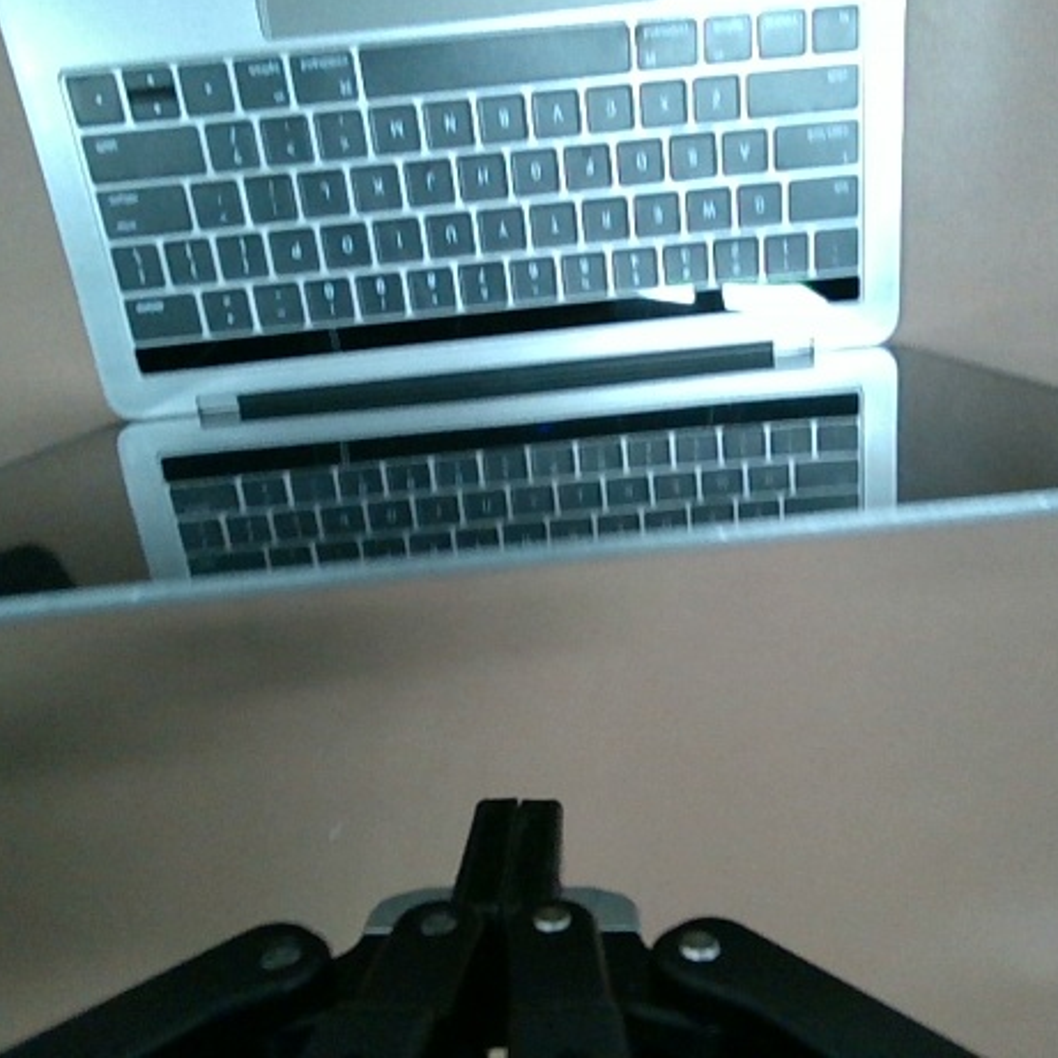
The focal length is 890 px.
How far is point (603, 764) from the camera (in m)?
0.405
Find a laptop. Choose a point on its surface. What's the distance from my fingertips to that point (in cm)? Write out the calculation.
Where the fingertips would meet: at (519, 853), depth ~ 16.4 cm
Laptop: at (433, 224), depth ~ 32.1 cm
Forward = object depth - fingertip depth = 32.1 - 16.4 = 15.7 cm
Right of the fingertips ~ -4.1 cm
Down from the fingertips ~ -16.7 cm
Total distance = sqrt(forward**2 + right**2 + down**2) = sqrt(15.7**2 + (-4.1)**2 + (-16.7)**2) = 23.3 cm
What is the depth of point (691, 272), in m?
0.332
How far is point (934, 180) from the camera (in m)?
0.329
